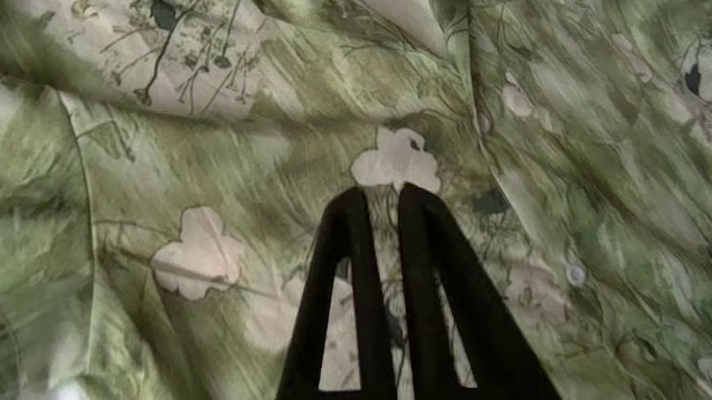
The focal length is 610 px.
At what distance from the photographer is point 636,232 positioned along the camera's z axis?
1.212 ft

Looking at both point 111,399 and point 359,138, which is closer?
point 111,399

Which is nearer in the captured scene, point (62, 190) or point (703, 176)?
point (62, 190)

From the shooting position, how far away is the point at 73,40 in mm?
297

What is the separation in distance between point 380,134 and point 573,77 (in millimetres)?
152

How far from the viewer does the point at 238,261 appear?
284 mm

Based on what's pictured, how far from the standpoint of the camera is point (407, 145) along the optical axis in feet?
1.097

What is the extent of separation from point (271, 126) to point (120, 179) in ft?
0.262

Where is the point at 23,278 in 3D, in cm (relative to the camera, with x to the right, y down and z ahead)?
(-13.5, 3.2, 23.6)

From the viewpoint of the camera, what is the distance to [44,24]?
29.5 centimetres

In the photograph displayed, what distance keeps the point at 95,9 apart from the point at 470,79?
204 mm

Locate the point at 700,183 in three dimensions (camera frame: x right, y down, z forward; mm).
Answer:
(225, -11, 408)

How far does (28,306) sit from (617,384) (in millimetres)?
297

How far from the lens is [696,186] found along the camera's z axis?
1.335 ft

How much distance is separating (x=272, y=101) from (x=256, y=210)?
0.211 ft

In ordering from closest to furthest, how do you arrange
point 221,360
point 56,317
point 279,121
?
point 56,317 < point 221,360 < point 279,121

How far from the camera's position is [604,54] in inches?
16.78

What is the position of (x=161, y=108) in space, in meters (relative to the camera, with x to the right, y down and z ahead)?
(-0.098, -0.045, 0.300)

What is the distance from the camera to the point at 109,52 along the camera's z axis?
30.2 cm

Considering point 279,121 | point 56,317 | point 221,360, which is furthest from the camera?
point 279,121

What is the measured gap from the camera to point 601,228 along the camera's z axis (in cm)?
36.4

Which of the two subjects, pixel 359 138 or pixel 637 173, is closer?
pixel 359 138

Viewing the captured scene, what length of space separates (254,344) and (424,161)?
13.8 centimetres
